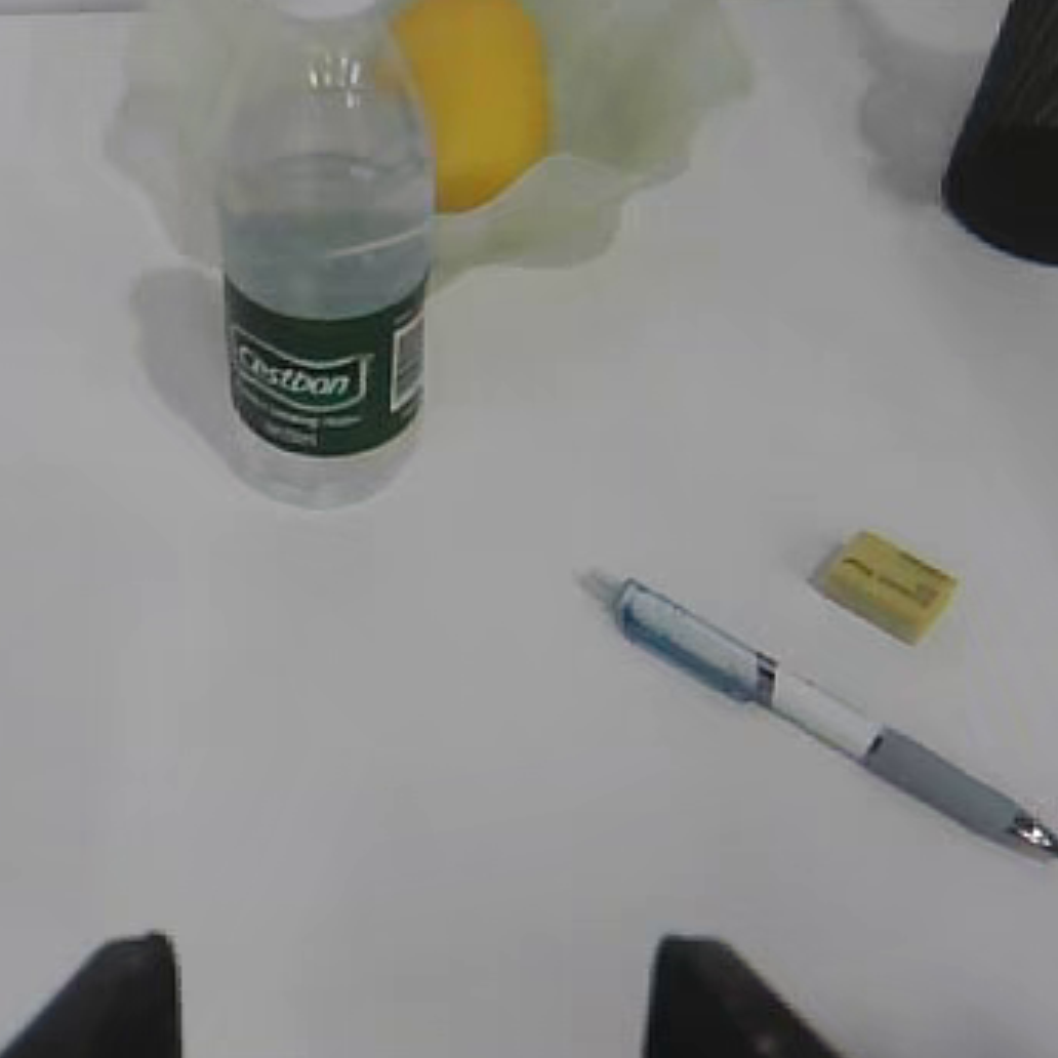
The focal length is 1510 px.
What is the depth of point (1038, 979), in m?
0.381
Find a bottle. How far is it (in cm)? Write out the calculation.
Location: (324, 173)
Endpoints: (222, 233), (429, 233)
Span in the image = 429 - 222 = 207 px
Real span ~ 5.5 cm
Depth = focal length * real span / span in the image = 1510 * 5.5 / 207 = 40.1 cm
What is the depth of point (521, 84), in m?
0.533
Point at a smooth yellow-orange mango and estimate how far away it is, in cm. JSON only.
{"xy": [469, 35], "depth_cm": 53.3}
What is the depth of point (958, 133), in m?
0.567
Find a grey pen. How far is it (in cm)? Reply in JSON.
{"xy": [653, 619], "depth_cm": 44.0}
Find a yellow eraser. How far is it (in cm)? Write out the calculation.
Location: (890, 588)
Endpoints: (835, 559), (939, 613)
Span in the image = sqrt((939 - 835)**2 + (613 - 559)**2) = 117 px
Real span ~ 3.3 cm
Depth = focal length * real span / span in the image = 1510 * 3.3 / 117 = 42.6 cm
